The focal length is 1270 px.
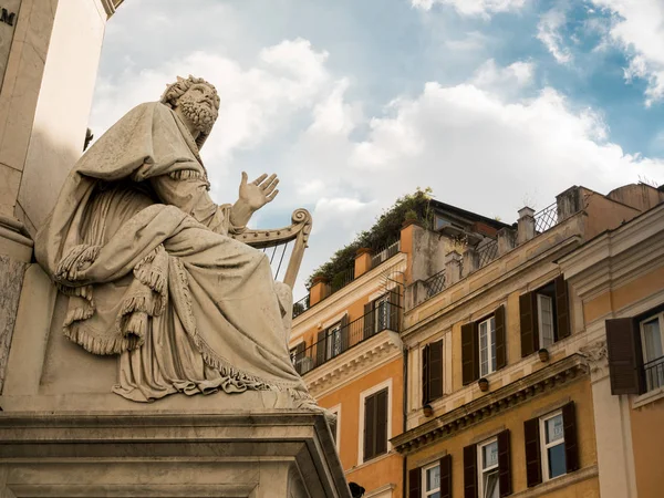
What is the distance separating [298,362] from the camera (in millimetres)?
44031

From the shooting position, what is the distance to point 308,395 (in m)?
6.96

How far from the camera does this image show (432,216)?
4653 cm

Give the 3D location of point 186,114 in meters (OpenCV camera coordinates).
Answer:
(-0.95, -0.88, 8.34)

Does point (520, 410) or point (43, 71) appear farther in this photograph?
point (520, 410)

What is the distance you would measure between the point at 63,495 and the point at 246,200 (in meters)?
2.83

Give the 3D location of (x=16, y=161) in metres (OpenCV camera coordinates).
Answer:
(-1.89, -0.53, 7.63)

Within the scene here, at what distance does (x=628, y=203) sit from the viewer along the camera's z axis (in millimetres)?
37125

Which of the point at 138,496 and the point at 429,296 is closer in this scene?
the point at 138,496

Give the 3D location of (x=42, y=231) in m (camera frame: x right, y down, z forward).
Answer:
(-1.68, -0.10, 7.40)

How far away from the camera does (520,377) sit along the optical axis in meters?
33.7

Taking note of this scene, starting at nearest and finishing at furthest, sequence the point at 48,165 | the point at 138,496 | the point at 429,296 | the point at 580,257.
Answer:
the point at 138,496
the point at 48,165
the point at 580,257
the point at 429,296

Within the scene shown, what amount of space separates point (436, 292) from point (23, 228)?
1276 inches

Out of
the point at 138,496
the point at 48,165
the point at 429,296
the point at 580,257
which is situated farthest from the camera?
the point at 429,296

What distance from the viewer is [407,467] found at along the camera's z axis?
1460 inches

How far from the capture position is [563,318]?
3309 cm

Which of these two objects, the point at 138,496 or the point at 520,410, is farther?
the point at 520,410

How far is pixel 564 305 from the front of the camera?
33.1 metres

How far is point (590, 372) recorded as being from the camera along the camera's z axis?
3125 centimetres

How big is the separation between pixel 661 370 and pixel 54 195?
2292 centimetres

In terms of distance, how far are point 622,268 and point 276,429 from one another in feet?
83.6

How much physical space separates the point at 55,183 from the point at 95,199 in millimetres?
737

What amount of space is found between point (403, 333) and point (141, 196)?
105 ft
